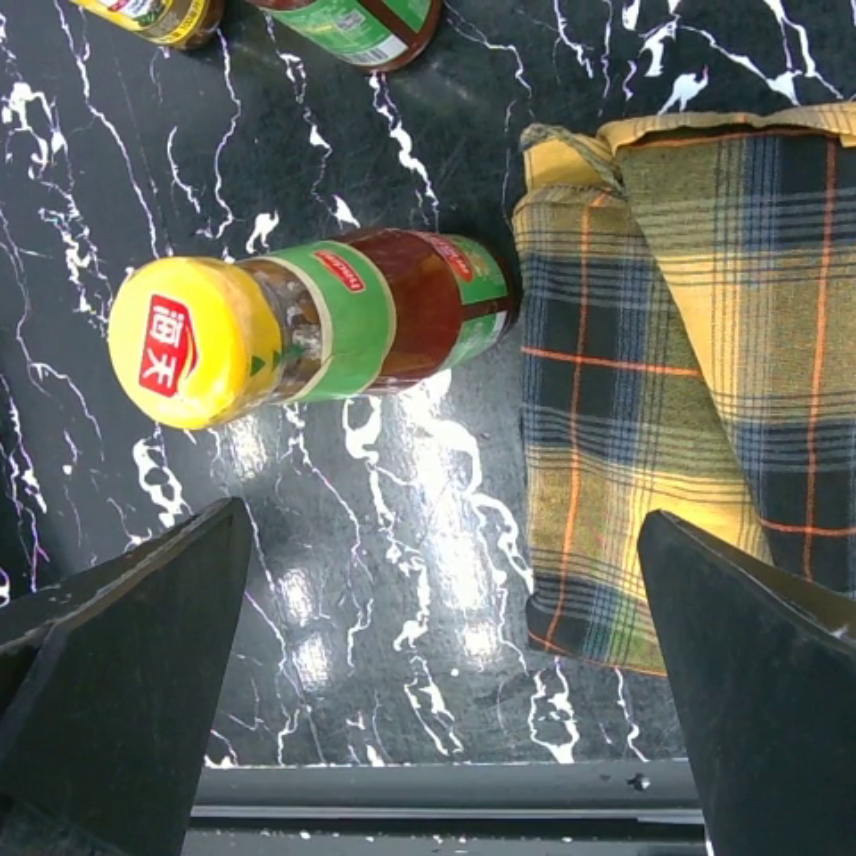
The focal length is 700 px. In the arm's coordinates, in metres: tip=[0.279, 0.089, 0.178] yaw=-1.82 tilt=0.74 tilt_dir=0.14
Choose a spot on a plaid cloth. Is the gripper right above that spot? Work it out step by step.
Plaid cloth: pixel (769, 311)
Going straight down, the gripper lands at: (554, 419)
Error right in the image ≈ 0.074 m
Error up in the image ≈ 0.043 m
Image right, in the arm's axes = (cos(yaw), sin(yaw)) = (cos(-1.82), sin(-1.82)) = (-0.247, -0.969)
Image up, in the arm's axes = (-sin(yaw), cos(yaw)) = (0.969, -0.247)
Move = error right · image right + error up · image up = 0.074 · (-0.247, -0.969) + 0.043 · (0.969, -0.247) = (0.023, -0.082) m
New position = tip + move = (0.279, 0.089) + (0.023, -0.082) = (0.302, 0.007) m
Length of the move = √(0.023² + (-0.082)²) = 0.085 m
Lined up (within 0.02 m)? 0.085 ≥ 0.02, so no
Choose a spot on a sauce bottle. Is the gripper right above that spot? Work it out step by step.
Sauce bottle: pixel (182, 25)
Going straight down, the gripper lands at: (554, 419)
Error right in the image ≈ -0.161 m
Error up in the image ≈ 0.162 m
Image right, in the arm's axes = (cos(yaw), sin(yaw)) = (cos(-1.82), sin(-1.82)) = (-0.247, -0.969)
Image up, in the arm's axes = (-sin(yaw), cos(yaw)) = (0.969, -0.247)
Move = error right · image right + error up · image up = -0.161 · (-0.247, -0.969) + 0.162 · (0.969, -0.247) = (0.197, 0.116) m
New position = tip + move = (0.279, 0.089) + (0.197, 0.116) = (0.476, 0.205) m
Length of the move = √(0.197² + 0.116²) = 0.229 m
Lined up (within 0.02 m)? 0.229 ≥ 0.02, so no
